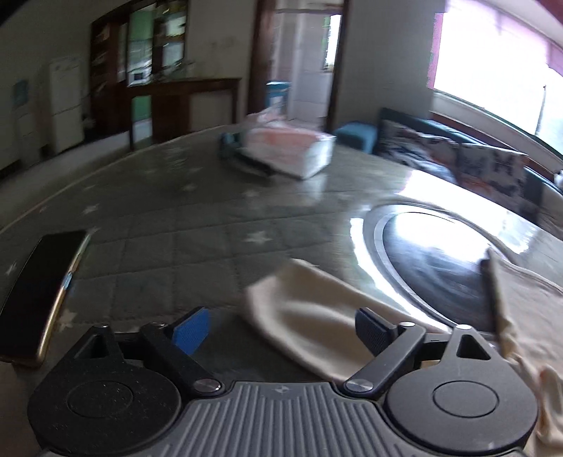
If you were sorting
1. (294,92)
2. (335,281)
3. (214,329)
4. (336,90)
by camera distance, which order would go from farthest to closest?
(294,92)
(336,90)
(335,281)
(214,329)

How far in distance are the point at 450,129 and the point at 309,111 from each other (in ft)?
9.353

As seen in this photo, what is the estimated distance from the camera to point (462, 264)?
0.911 ft

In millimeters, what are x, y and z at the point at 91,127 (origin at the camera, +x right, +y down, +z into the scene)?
(-2990, -1862, 2926)

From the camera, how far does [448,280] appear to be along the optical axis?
0.252m

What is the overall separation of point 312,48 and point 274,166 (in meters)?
4.305

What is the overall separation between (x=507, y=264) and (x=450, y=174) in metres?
1.580

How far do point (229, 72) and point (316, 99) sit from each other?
2.174 meters

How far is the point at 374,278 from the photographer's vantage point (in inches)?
9.48

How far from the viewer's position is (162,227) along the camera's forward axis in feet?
0.854

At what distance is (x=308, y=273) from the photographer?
0.219 metres

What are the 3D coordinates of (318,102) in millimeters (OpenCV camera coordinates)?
(565, -2377, 3797)

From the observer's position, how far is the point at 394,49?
57.34 inches

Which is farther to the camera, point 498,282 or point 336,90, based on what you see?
point 336,90

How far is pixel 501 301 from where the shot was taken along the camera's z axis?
8.50 inches

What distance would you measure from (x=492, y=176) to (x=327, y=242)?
1959mm

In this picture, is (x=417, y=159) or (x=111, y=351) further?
(x=417, y=159)

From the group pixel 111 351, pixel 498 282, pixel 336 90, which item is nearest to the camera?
pixel 111 351

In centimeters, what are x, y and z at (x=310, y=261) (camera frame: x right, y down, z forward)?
(2.5, 1.3, 24.6)

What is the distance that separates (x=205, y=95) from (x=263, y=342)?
2.522 m

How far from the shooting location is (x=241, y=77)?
6.703 feet

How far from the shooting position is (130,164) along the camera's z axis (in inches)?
15.31

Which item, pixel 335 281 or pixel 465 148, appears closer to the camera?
pixel 335 281
